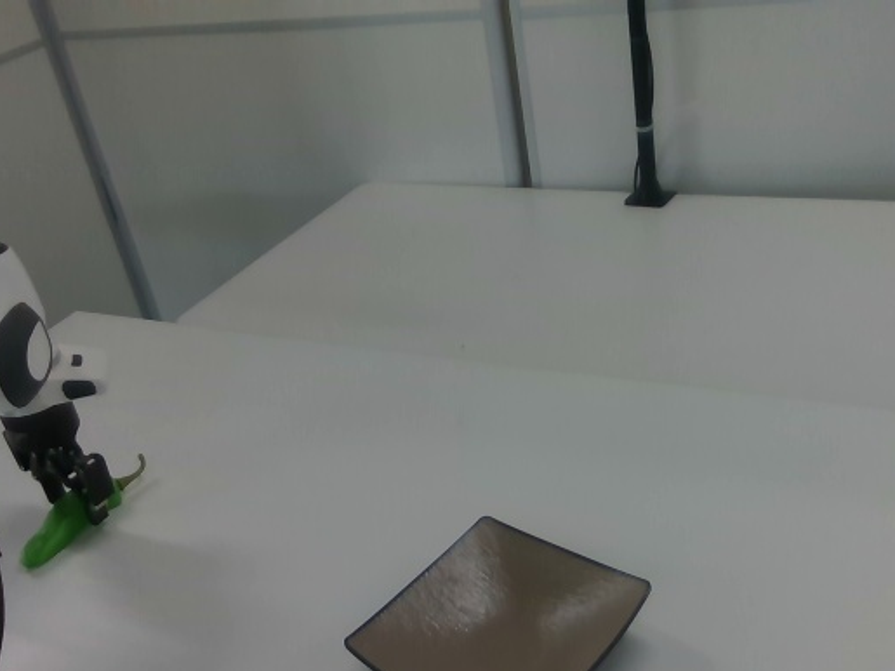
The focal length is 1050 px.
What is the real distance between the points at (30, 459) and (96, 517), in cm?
9.8
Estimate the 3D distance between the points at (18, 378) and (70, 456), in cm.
19.9
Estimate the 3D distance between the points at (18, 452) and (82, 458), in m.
0.115
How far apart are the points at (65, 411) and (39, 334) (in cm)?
14.3
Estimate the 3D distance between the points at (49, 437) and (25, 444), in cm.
2.7
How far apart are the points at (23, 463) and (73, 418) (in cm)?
12.3
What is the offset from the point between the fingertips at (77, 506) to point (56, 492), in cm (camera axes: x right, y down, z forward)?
-3.1, -1.6, 1.4
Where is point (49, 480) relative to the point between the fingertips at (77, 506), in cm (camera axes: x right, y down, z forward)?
-3.3, -3.1, -0.1
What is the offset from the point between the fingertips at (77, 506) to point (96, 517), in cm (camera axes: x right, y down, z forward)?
3.5, 1.0, -3.0
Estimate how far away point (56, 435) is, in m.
1.155
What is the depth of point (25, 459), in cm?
124.3
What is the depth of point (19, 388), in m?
1.004
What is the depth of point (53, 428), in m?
1.149
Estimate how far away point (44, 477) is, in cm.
125.2
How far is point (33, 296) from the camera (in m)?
1.080
